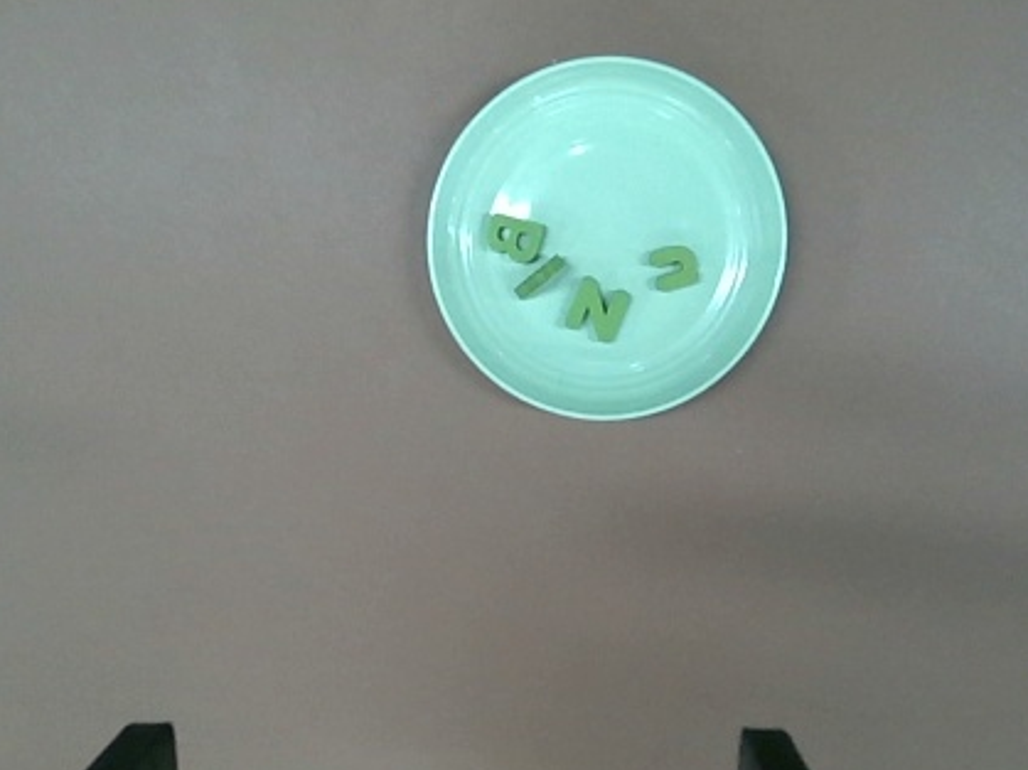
[request] Tell me how wide the green plate at (616,158) is. (in cm) Reply in plain English.
[reply] Width-wise, the green plate at (616,158) comes in at 19.9cm.
[request] Please tell me the depth of the green plate at (616,158) as seen from the camera. (in cm) Reply in plain English.
[reply] The distance between the camera and the green plate at (616,158) comes out to 54.0cm.
